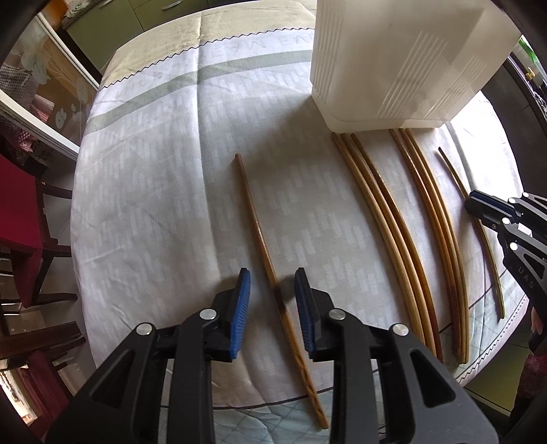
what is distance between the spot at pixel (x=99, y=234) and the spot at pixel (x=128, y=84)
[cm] It's about 17.1 centimetres.
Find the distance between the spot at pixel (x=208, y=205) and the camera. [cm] Close to 13.6 centimetres.
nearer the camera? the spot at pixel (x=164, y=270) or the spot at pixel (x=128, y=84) The spot at pixel (x=164, y=270), by the look of it.
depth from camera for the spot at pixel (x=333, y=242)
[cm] Its depth is about 13.2 centimetres.
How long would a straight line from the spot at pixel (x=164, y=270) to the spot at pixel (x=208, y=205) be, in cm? It comes to 5.5 centimetres.
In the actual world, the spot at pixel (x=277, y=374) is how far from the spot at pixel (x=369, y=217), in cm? Around 12.7 centimetres.
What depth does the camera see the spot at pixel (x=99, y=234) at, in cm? Its depth is about 13.3 centimetres.
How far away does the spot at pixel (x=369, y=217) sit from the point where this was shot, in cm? Around 13.4 centimetres.
